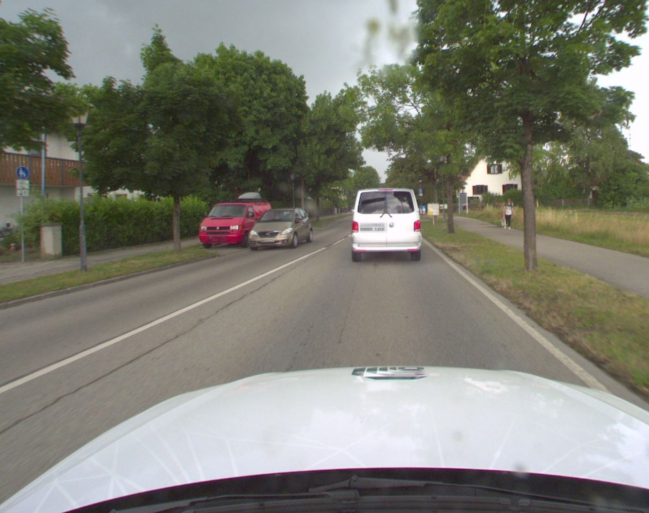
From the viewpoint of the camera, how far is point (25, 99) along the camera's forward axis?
29.4 ft

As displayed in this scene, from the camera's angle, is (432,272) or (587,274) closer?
(587,274)

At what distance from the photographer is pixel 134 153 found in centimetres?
1343

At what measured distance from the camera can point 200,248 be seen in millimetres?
19219

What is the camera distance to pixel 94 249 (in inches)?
705

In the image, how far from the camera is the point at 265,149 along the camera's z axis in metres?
32.1

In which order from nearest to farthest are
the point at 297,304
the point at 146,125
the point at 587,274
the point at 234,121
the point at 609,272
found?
the point at 297,304
the point at 587,274
the point at 609,272
the point at 146,125
the point at 234,121

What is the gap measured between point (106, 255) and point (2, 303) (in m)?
9.02

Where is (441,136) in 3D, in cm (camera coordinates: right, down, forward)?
(467, -468, 1672)

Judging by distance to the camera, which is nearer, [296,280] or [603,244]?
[296,280]

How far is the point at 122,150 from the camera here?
43.2 ft

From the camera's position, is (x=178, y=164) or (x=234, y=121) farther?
(x=234, y=121)

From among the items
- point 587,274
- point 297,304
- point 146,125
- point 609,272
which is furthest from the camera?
point 146,125

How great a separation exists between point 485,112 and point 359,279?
4.26 m

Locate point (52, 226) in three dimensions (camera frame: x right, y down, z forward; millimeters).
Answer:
(-8684, -1075, 15641)

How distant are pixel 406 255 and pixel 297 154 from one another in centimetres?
2793

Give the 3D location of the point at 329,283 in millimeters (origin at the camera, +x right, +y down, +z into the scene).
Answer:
(154, 503, 8977)

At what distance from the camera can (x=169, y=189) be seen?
14149mm

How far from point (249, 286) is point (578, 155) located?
49383 mm

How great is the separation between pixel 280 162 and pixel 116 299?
79.8 ft

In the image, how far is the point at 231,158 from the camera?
31.5 metres

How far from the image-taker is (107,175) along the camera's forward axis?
13.5 m

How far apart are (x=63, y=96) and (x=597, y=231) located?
16.3m
